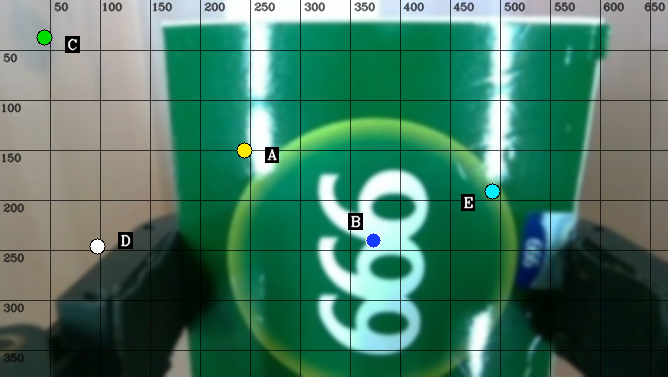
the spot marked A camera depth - 7.2 cm
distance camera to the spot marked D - 19.4 cm
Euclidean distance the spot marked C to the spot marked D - 8.8 cm
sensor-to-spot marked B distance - 7.4 cm
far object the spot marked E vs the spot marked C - the spot marked C
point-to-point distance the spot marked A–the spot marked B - 2.6 cm
